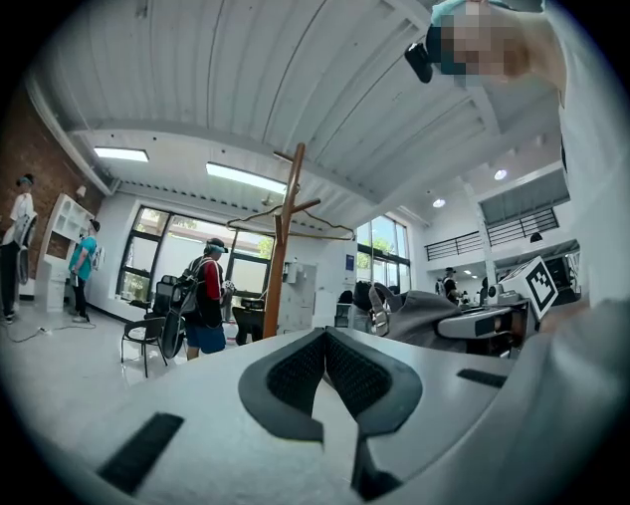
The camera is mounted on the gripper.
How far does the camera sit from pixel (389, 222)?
Roughly 6.06m from the viewpoint.
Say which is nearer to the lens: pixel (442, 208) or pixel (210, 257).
Pixel (210, 257) is nearer.
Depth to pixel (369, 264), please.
4.91m or so.
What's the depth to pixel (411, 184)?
1.80m or so.
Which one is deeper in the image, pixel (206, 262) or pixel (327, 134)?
The more distant is pixel (327, 134).
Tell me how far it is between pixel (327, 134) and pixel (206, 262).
That's roughly 1.86m.
